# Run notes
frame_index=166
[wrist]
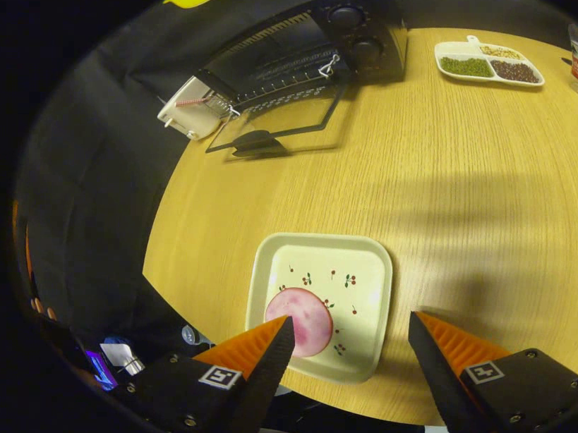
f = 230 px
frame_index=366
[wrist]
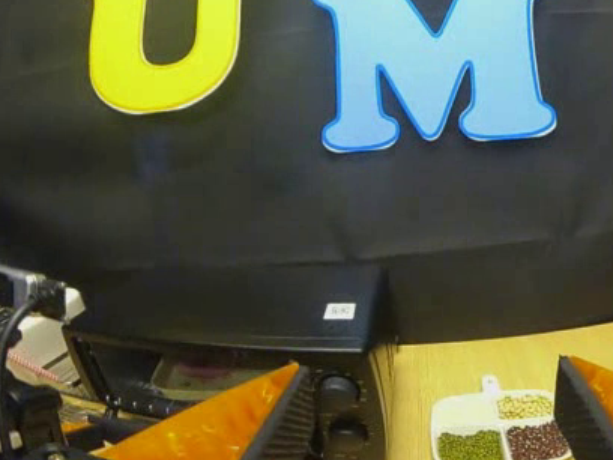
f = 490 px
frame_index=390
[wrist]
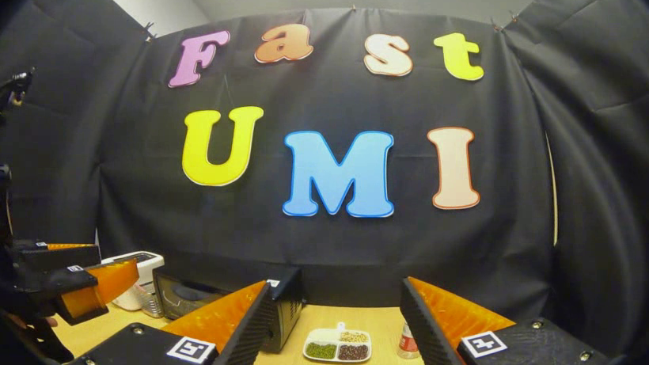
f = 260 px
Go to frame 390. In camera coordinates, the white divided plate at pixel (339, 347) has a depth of 0.47 metres.
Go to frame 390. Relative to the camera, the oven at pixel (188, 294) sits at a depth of 0.48 metres.
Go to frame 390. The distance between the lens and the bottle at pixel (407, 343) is 0.41 metres.
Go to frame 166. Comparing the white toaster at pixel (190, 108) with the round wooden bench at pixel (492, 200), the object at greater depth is the white toaster.
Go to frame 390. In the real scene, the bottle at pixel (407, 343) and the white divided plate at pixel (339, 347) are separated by 0.16 metres, point to point.
